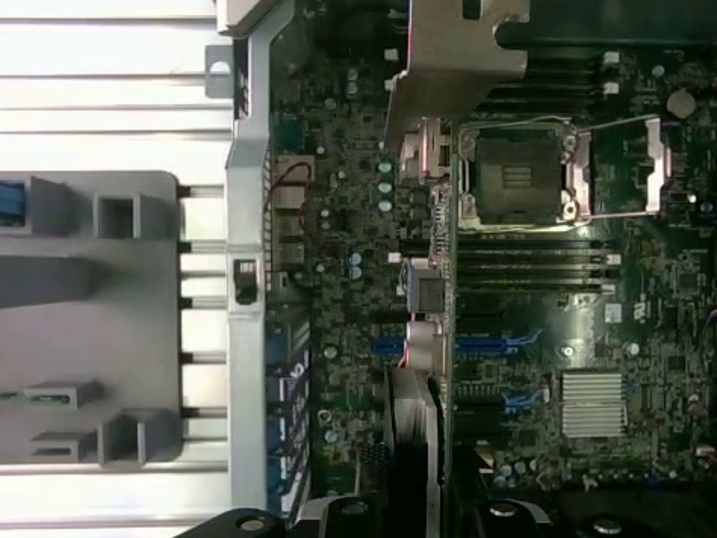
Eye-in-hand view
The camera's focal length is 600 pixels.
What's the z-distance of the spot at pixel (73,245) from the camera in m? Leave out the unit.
0.432
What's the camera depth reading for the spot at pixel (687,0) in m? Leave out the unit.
0.332
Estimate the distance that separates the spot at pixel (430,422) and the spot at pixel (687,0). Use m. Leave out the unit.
0.322
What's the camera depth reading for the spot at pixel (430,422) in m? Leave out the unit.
0.136
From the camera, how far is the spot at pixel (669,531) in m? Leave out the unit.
0.328
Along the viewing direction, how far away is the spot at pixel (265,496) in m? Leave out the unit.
0.263
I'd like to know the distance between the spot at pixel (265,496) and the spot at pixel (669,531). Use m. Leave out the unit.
0.235
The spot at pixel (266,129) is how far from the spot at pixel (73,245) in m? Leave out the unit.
0.228
